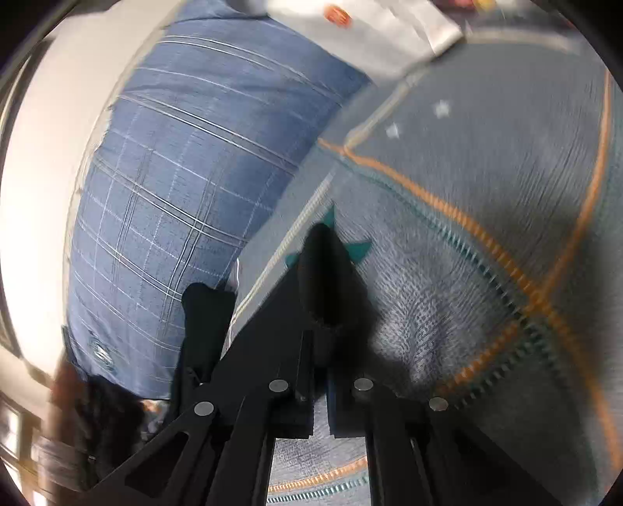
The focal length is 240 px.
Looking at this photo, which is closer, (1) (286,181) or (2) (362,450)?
(2) (362,450)

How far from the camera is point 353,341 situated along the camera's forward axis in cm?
12.5

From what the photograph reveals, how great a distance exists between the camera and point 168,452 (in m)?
0.05

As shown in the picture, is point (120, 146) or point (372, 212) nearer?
point (372, 212)

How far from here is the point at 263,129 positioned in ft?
1.00

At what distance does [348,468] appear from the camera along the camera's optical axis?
0.290 feet

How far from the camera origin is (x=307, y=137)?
318 millimetres

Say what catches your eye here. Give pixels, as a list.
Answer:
- pants [323,273]

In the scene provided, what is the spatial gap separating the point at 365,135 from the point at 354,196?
84 mm

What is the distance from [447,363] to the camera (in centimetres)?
8.1

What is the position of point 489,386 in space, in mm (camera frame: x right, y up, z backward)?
(66, -43, -62)

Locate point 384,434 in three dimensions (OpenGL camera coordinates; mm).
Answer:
(21, -47, -54)

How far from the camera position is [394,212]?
137mm

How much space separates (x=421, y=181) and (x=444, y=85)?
0.372 ft

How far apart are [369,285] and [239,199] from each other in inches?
11.07

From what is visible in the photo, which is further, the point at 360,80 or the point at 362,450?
the point at 360,80

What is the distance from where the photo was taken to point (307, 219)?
0.760 ft

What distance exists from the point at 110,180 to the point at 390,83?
491mm
